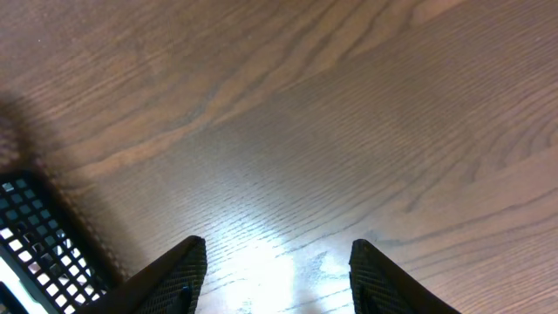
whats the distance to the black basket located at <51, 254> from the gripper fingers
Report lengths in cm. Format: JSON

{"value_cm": 27}

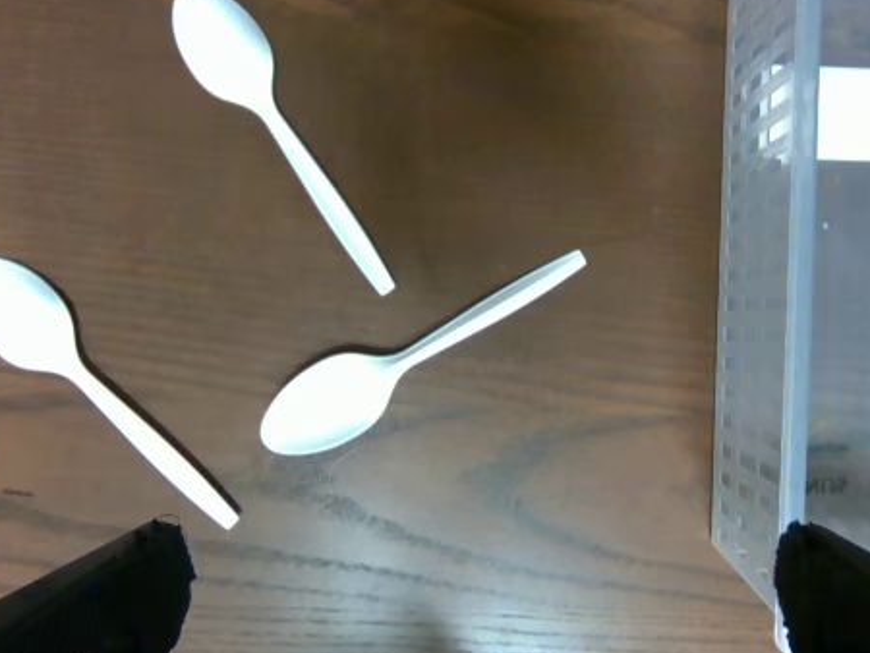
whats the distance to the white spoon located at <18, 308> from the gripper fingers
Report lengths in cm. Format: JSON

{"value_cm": 29}

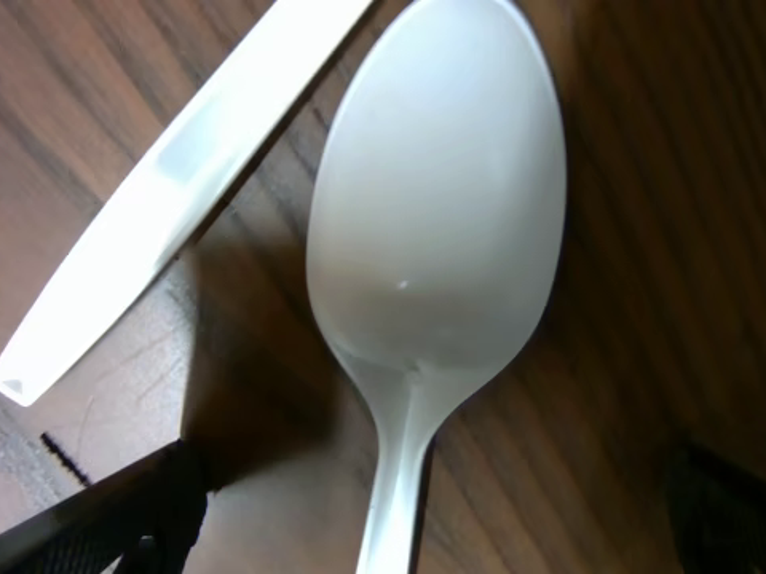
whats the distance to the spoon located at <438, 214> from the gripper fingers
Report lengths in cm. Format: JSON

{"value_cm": 5}

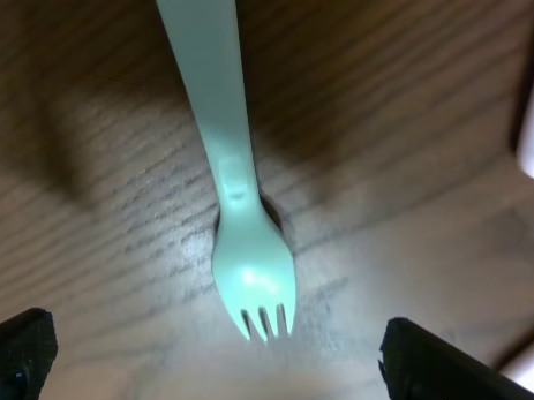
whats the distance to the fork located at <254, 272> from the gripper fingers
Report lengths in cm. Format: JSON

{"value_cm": 3}

